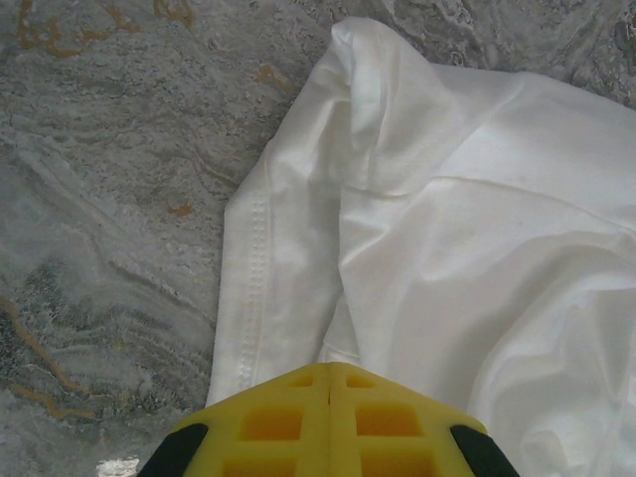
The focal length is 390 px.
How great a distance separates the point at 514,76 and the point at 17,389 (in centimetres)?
21.8

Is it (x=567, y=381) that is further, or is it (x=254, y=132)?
(x=567, y=381)

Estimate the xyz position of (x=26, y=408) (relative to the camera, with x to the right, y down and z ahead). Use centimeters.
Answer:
(-10.6, 6.1, 13.8)

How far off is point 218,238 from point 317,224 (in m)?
0.041

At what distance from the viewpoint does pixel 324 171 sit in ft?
0.505

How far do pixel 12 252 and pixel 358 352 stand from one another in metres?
0.131

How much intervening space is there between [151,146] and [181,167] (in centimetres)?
1.3

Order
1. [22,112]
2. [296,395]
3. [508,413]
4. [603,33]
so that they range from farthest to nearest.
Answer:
[603,33] → [508,413] → [22,112] → [296,395]

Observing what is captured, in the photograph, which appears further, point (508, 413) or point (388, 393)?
point (508, 413)

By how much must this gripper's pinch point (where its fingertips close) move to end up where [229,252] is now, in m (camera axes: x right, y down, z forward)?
(-0.038, -0.030, 0.061)

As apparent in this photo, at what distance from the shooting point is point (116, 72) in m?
0.138

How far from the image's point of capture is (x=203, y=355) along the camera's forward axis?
15.4 cm

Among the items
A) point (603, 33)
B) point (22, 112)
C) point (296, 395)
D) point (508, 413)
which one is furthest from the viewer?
point (603, 33)

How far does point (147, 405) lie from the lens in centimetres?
15.0

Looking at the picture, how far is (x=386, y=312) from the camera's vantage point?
158 millimetres

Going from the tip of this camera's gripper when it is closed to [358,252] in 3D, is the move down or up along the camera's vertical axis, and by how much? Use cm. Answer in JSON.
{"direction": "up", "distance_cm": 3.0}

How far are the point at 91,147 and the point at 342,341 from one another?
0.120 metres

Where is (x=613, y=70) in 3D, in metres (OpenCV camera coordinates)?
(0.154, -0.089, 0.204)

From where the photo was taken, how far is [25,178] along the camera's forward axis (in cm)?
13.2

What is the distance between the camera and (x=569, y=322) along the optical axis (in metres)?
0.179

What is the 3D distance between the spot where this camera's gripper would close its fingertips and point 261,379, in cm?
7.6

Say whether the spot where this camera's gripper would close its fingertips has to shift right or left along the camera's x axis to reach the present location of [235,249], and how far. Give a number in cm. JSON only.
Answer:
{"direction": "left", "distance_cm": 3.6}

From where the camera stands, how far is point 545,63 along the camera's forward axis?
0.191 metres

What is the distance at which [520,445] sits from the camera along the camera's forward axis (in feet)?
0.561

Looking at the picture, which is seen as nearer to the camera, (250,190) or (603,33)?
(250,190)

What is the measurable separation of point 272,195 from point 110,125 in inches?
2.49

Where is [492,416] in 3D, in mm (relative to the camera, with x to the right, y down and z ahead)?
(75, 79, 171)
